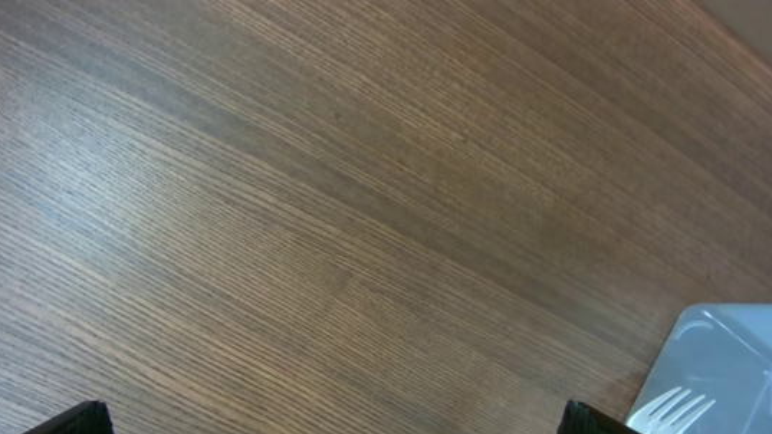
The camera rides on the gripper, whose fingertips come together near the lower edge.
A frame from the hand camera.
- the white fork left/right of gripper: Right
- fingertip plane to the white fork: 5.7 inches
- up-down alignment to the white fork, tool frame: 5.9 inches down
